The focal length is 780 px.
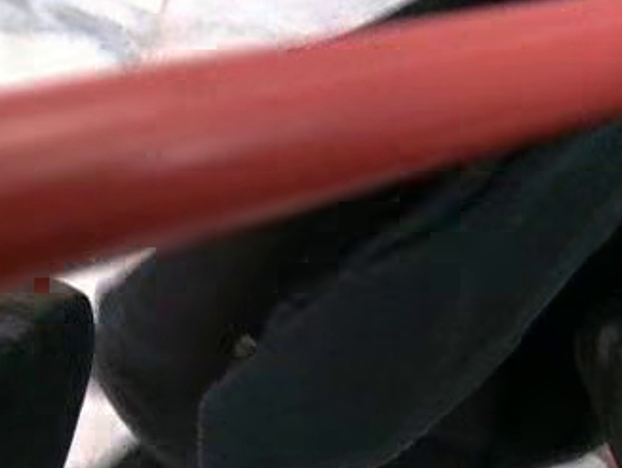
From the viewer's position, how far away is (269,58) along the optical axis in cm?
6.6

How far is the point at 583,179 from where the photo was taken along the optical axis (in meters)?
0.087

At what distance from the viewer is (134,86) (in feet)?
0.205

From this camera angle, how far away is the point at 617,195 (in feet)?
0.290

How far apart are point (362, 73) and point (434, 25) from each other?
0.010 metres

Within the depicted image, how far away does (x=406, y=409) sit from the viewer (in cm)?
10.3

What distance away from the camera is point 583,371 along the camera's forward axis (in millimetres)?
95

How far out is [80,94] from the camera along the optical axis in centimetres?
6.1

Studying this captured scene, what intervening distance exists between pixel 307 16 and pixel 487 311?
38.01 inches

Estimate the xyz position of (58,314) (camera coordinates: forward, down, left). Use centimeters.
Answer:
(8.4, 0.9, 2.8)

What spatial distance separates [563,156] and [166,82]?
0.149ft

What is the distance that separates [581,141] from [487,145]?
0.019 meters

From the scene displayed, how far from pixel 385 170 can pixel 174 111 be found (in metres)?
0.019

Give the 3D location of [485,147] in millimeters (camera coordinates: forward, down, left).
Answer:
(72, -8, -16)

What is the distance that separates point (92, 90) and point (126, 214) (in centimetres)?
1.1

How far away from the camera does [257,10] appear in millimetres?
987

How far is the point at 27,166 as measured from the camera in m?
0.056

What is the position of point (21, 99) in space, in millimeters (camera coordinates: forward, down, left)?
(59, -10, 23)
